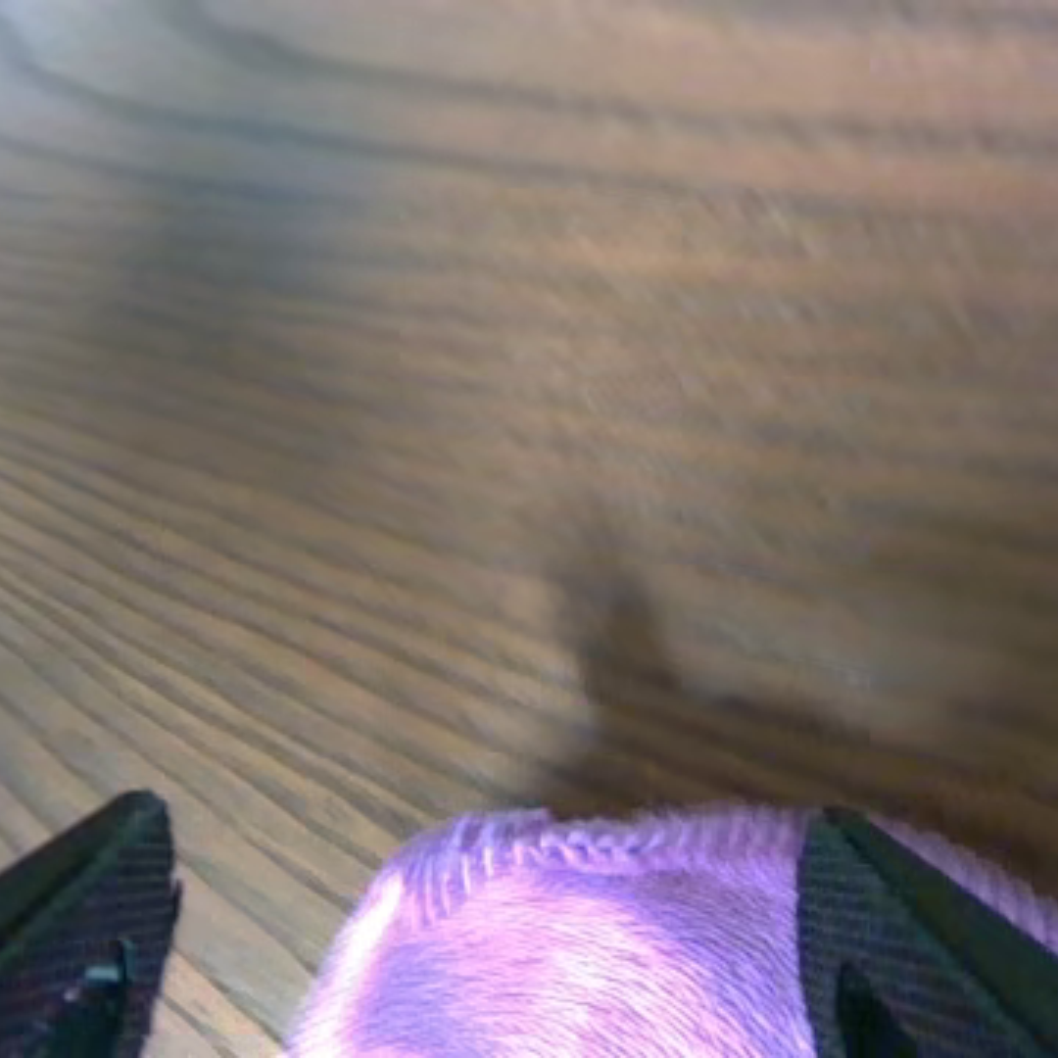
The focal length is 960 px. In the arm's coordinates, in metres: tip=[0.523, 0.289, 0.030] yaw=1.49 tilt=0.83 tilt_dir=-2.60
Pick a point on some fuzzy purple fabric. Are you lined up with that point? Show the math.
Fuzzy purple fabric: pixel (548, 938)
Spot straight below the gripper: (619, 846)
Gap right in the image ≈ -0.009 m
Gap up in the image ≈ -0.012 m
Image right, in the arm's axes = (cos(yaw), sin(yaw)) = (cos(1.49), sin(1.49)) = (0.081, 0.997)
Image up, in the arm's axes = (-sin(yaw), cos(yaw)) = (-0.997, 0.081)
Move = gap right × image right + gap up × image up = -0.009 × (0.081, 0.997) + (-0.012) × (-0.997, 0.081) = (0.011, -0.010) m
Goal = tip + move = (0.523, 0.289) + (0.011, -0.010) = (0.534, 0.279) m
Length of the move = √(0.011² + (-0.010)²) = 0.015 m
Lined up (within 0.02 m)? 0.015 < 0.02, so yes
